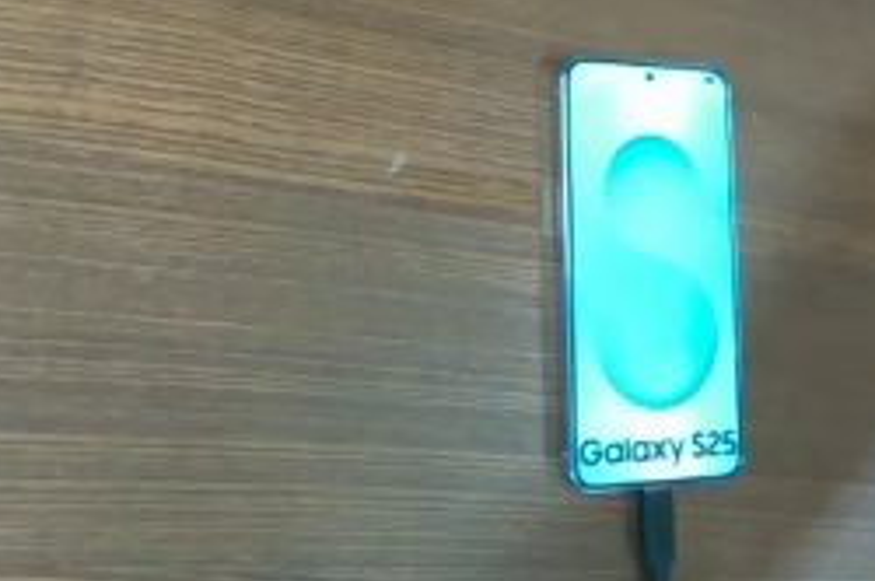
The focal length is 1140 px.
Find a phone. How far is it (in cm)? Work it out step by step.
Location: (649, 113)
Opposite edges: (645, 66), (657, 486)
Size in the image = sqrt((657 - 645)**2 + (486 - 66)**2) = 420 px
True size ~ 14.4 cm
Depth = focal length * true size / size in the image = 1140 * 14.4 / 420 = 39.1 cm
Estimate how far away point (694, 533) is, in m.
0.396
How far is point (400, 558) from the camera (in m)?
0.354
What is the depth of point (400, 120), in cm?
37.2
